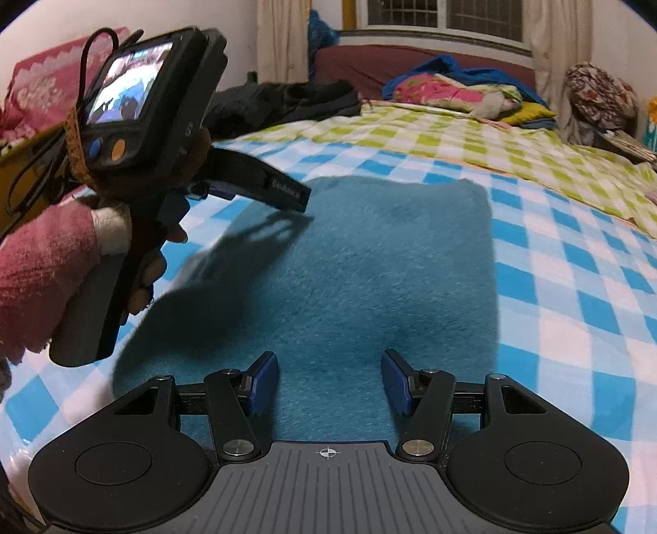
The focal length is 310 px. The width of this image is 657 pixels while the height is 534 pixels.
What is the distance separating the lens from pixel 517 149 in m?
0.640

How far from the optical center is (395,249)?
0.187 metres

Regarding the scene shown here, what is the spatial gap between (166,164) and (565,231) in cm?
47.3

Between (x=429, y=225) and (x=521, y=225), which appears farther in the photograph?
(x=521, y=225)

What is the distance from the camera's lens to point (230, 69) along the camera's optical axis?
1812 mm

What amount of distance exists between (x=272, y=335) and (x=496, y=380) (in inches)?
4.69

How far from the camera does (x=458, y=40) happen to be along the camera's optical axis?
1.450 m

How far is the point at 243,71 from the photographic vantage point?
192.4cm

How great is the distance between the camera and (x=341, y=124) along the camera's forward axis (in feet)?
2.454

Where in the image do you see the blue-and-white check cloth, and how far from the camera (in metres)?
(575, 287), 0.253 metres

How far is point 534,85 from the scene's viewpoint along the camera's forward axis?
4.278 feet

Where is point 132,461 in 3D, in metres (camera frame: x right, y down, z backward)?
(-0.041, 0.037, -0.046)

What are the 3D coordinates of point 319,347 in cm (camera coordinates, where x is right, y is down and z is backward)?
(-0.5, 3.3, -16.1)

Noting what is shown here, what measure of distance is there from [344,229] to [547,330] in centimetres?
19.2

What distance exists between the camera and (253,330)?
167 millimetres

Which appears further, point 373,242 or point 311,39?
point 311,39

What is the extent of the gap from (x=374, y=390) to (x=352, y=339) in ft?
0.099

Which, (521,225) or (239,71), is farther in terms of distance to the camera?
(239,71)
